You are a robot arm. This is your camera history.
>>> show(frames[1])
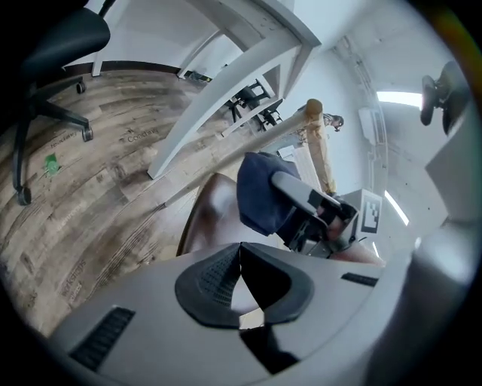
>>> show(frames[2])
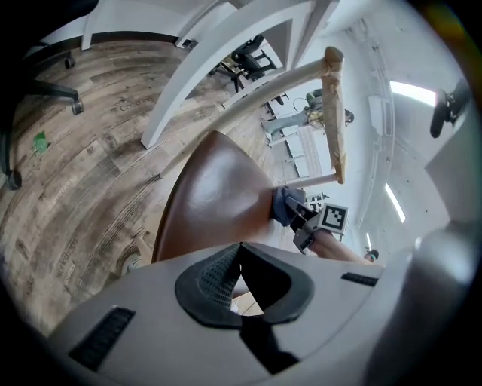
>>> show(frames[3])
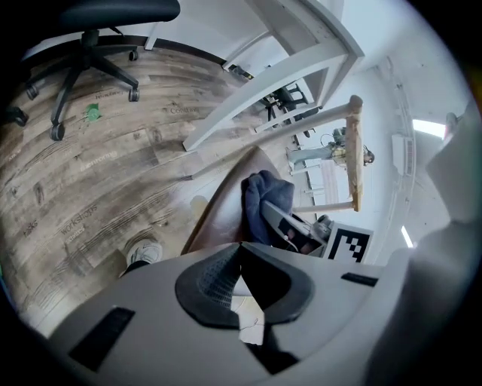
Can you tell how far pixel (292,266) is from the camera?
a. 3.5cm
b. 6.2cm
b

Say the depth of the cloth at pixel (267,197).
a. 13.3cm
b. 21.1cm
b

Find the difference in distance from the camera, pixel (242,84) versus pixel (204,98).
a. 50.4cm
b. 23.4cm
a

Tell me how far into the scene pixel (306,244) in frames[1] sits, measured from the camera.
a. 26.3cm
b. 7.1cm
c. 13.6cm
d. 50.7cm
c

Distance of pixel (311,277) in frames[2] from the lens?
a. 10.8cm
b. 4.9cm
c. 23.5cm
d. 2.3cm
b

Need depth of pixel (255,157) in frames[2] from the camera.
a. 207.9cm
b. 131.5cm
b

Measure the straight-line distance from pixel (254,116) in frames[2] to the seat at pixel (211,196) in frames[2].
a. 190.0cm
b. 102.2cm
a

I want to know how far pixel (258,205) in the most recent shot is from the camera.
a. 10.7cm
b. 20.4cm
b

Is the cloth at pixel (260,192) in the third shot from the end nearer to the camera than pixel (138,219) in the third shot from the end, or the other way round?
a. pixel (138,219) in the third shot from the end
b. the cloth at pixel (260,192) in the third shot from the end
b

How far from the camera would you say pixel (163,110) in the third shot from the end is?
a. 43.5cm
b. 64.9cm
b

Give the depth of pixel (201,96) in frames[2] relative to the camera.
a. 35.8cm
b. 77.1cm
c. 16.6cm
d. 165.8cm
b

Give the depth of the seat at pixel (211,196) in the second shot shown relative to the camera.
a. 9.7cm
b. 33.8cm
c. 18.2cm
c

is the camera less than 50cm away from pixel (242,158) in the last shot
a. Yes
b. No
a

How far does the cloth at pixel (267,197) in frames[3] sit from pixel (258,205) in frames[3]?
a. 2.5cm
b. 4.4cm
a

